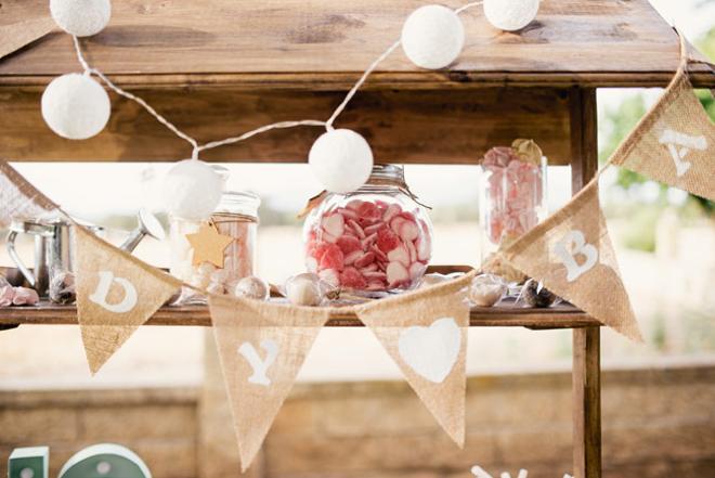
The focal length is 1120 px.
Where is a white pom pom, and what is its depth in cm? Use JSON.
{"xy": [76, 106], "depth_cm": 104.3}
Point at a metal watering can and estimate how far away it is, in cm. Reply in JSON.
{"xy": [64, 245], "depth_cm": 119.4}
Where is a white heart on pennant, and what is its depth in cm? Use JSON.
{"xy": [431, 348], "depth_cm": 106.1}
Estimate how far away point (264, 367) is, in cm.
106.0
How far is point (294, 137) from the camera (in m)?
1.362
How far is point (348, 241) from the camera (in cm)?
116.7
